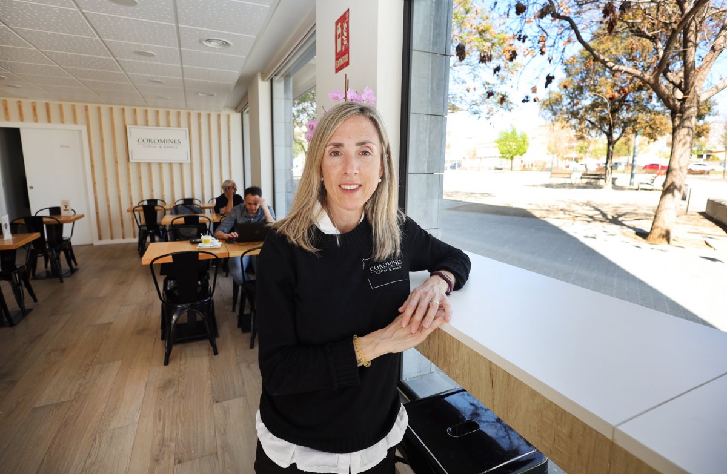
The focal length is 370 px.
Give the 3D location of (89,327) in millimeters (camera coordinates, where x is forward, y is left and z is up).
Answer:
(3865, 2855, -940)

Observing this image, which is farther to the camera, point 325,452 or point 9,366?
point 9,366

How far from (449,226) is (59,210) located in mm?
7063

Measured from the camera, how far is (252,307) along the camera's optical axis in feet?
11.6

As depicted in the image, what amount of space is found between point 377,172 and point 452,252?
45cm

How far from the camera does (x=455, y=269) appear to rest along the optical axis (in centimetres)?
134

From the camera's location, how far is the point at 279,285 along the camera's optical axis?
1.00 meters

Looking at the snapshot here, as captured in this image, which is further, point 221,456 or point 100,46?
point 100,46

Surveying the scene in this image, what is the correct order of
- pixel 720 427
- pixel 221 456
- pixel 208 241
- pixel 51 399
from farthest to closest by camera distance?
pixel 208 241, pixel 51 399, pixel 221 456, pixel 720 427

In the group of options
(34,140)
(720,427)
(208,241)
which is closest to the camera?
(720,427)

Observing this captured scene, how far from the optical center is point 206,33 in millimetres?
3609

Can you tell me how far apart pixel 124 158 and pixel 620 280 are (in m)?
9.17

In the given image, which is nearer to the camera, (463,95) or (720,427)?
(720,427)

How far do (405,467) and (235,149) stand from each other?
8315mm

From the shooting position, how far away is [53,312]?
4227 millimetres

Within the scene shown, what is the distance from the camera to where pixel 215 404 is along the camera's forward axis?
8.70ft

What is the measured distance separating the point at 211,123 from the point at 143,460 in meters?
7.84

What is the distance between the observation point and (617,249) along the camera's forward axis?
1.37m

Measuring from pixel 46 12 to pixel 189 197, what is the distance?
19.2 feet

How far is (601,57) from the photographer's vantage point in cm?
133

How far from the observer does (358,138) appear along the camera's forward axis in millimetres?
1183

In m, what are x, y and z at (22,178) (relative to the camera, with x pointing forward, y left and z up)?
(8.72, 8.02, 1.37)

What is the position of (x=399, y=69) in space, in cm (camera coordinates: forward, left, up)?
(230, -22, 104)
